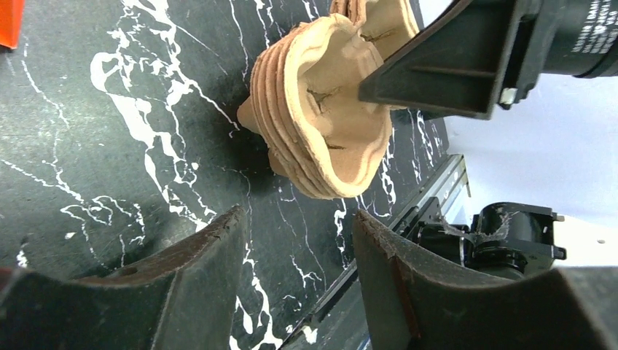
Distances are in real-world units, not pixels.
> Between the spot at (102, 36) and the spot at (81, 249), how far is it?
The actual distance between the spot at (81, 249) and the spot at (102, 36) is close to 0.106 m.
> How far does the camera sit from the spot at (256, 231)?
In this image, the depth of the spot at (256, 231) is roughly 0.224 m.
> distance the spot at (58, 44) and the spot at (256, 231)
Going straight from the spot at (58, 44) to the spot at (256, 231) covers 0.151 m.
